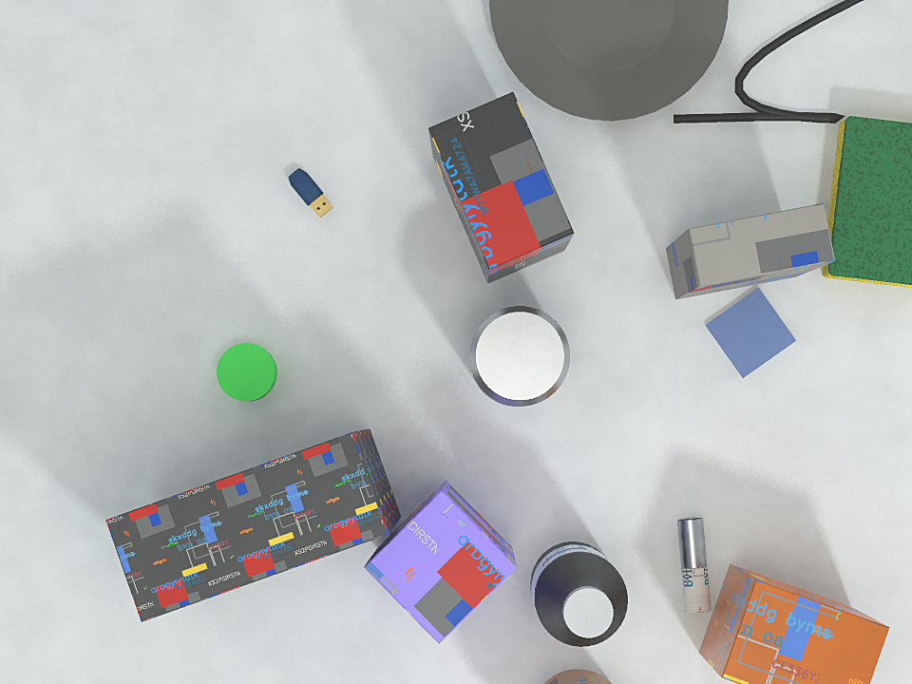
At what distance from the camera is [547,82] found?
161.6 centimetres

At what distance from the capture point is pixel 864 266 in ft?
5.21

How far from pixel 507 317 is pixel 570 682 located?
0.25m

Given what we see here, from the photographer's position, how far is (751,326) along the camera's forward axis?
1.62m

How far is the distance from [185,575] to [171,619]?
23.7 centimetres

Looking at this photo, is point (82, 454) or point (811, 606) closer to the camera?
point (811, 606)

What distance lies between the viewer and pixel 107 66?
5.357 feet

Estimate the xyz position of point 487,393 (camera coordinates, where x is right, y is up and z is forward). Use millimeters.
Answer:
(21, -34, 1505)

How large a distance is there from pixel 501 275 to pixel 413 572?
264 mm

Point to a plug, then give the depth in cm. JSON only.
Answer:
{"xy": [310, 192], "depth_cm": 161.9}

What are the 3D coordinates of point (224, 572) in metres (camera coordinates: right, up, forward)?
(-0.141, -0.140, 1.393)

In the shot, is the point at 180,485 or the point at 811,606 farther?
the point at 180,485

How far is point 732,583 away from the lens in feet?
5.14

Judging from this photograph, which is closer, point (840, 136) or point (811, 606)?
point (811, 606)

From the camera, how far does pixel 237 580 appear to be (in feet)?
4.57

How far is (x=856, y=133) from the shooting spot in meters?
1.59

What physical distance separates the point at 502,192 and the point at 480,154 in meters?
0.03

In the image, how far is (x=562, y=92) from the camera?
1616 millimetres
